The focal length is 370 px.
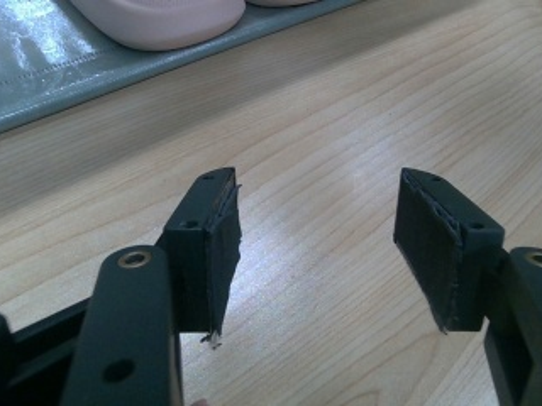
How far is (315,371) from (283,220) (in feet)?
0.228

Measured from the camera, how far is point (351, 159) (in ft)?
0.672

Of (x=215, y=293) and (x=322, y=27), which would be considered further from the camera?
(x=322, y=27)

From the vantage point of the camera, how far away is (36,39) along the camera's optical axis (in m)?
0.215

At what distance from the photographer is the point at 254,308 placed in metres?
0.159

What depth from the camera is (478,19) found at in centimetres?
29.3

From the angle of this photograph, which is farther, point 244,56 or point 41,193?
point 244,56

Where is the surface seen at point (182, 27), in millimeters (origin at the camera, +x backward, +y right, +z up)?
(-200, -48, 94)

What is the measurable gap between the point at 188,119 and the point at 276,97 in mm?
54

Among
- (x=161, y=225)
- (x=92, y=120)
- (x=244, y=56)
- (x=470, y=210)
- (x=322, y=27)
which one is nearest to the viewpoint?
(x=470, y=210)

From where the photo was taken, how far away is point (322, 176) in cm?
19.7

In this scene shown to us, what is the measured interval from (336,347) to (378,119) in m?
0.138

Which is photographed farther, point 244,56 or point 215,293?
point 244,56

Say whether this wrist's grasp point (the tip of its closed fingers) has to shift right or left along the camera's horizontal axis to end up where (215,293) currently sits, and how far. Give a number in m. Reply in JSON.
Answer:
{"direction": "left", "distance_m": 0.030}

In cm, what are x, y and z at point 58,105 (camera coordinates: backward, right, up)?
(-19.5, -10.9, 5.0)

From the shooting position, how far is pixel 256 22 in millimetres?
240

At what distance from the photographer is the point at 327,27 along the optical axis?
260mm

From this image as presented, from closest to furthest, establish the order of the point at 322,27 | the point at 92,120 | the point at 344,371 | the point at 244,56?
the point at 344,371
the point at 92,120
the point at 244,56
the point at 322,27

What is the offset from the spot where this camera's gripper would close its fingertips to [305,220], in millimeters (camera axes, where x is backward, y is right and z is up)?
(-72, 0, -7)

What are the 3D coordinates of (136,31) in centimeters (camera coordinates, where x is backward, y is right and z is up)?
(-19.8, -7.1, 9.1)

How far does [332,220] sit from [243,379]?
0.084 meters

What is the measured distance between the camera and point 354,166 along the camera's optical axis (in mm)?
203

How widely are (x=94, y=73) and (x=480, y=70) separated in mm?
258

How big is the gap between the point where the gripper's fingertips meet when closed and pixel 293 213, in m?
0.074

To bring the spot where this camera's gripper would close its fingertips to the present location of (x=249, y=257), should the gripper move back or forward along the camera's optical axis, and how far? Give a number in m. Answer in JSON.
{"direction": "forward", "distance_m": 0.060}

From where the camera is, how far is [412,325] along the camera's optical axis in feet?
0.534

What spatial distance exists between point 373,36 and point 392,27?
21mm
